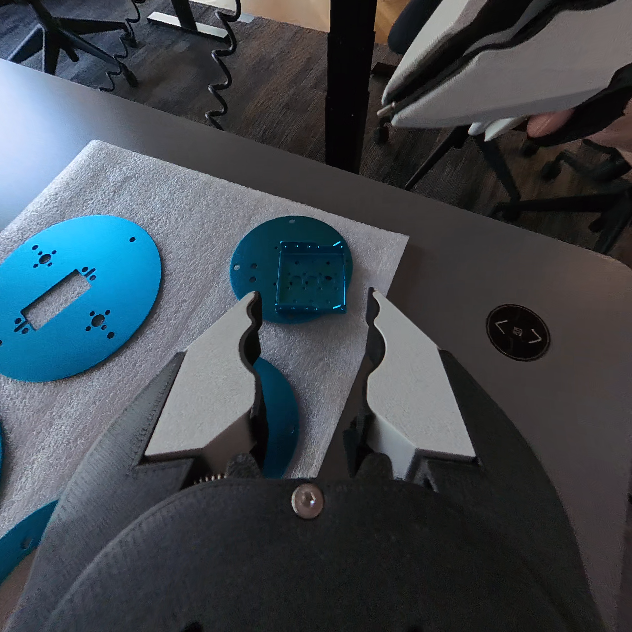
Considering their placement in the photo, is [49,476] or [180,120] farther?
[180,120]

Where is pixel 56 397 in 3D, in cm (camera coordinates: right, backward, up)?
(-14.9, -15.2, -4.7)

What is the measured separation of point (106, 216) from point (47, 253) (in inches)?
1.82

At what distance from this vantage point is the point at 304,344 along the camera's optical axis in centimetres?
15.6

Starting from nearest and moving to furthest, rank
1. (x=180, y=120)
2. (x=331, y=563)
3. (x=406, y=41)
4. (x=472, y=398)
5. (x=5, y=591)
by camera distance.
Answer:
(x=331, y=563) → (x=472, y=398) → (x=5, y=591) → (x=180, y=120) → (x=406, y=41)

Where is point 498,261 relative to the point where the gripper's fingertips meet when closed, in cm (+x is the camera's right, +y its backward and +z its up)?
(12.0, -2.1, 2.2)

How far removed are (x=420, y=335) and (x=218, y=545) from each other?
3.27 inches

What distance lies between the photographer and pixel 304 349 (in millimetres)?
155

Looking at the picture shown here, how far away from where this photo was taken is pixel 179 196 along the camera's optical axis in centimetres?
20.2

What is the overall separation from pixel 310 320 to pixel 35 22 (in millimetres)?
3003

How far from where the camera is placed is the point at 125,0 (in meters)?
1.745

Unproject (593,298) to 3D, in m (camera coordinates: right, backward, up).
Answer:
(0.169, -0.162, 0.011)

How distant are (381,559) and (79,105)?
0.397 metres

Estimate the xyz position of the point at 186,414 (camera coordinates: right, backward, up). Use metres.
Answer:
(-0.034, -0.071, -0.026)

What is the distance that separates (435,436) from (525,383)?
0.389ft

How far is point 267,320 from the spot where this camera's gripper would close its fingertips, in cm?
3.5

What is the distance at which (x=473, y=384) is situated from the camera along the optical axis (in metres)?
0.078

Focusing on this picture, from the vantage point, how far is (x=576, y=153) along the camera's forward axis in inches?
44.28

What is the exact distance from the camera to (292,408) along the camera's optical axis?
5.60 inches

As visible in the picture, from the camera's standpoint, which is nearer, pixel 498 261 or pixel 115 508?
pixel 115 508

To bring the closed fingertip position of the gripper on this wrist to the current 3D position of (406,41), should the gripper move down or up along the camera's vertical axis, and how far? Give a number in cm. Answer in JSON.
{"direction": "up", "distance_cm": 72.9}

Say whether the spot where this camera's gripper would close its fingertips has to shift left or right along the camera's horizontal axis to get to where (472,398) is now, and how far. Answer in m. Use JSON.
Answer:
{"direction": "right", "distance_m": 0.044}

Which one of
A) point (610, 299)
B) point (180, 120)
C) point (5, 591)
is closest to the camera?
point (5, 591)

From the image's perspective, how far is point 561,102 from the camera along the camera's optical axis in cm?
9.0

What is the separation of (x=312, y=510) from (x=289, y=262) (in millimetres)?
142

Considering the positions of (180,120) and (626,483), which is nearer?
(626,483)

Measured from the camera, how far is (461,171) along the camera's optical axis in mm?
1118
